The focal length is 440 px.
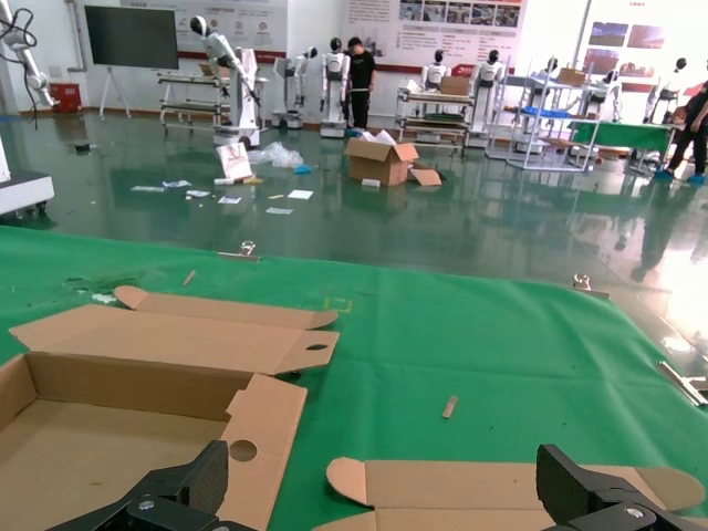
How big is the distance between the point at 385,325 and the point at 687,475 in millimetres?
344

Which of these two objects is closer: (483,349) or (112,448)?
(112,448)

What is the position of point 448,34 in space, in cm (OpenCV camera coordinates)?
(126.1, -319.5, 588.2)

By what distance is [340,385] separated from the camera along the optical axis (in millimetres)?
468

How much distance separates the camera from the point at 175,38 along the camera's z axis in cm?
582.1

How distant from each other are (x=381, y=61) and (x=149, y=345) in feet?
20.96

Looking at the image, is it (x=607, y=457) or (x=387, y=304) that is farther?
(x=387, y=304)

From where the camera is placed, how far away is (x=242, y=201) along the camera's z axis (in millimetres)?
3522

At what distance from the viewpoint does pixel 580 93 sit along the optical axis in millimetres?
5404

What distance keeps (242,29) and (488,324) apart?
6619 millimetres

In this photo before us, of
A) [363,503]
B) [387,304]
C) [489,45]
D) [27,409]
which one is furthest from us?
[489,45]

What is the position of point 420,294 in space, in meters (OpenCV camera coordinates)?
(0.101, 0.041, 0.678)

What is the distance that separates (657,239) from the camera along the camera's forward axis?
3520 mm

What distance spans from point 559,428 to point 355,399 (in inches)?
8.08

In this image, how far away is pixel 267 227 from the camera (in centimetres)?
305.9

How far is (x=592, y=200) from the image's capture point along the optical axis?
14.422 feet

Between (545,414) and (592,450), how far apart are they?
0.05m

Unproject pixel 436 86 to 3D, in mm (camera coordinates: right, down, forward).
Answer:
(1097, -2490, 5918)

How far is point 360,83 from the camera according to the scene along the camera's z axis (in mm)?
5899

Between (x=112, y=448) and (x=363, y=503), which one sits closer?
(x=363, y=503)

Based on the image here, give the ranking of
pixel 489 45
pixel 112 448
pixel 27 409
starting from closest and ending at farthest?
pixel 112 448
pixel 27 409
pixel 489 45

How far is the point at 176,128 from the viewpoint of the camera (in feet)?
19.72

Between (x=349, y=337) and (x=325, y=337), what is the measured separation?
47 mm
